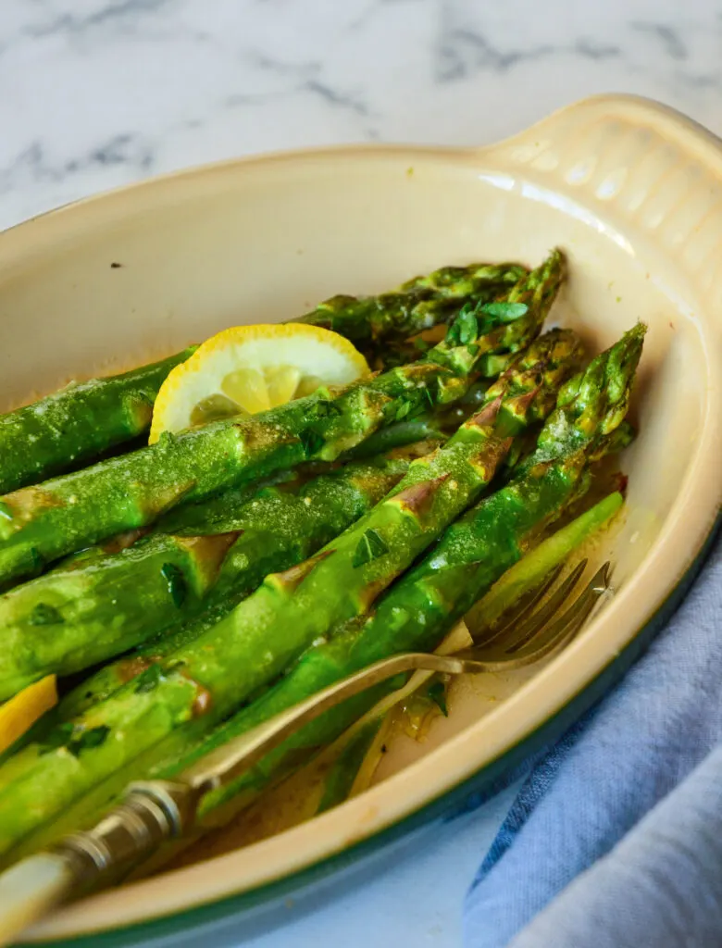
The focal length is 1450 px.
**How far into the scene is the asparagus spear at (439, 577), counting from the camera? Measure in cm. Just the number.**
31.2

**Could you tell me how far apart the asparagus spear at (439, 577) and the fork tine at (567, 620) really are? Measure in cm. Just the number.**
3.1

**Find the distance between the fork tine at (567, 620) and the camera. Measure in cm. Just the number.**
31.8

**How far is the lemon wedge at (253, 372) from where the picture was taken? Measure in cm. Just the number.**
35.5

**From this vantage point, how far off is point (171, 746)? Measure in cm. Just the number.**
28.2

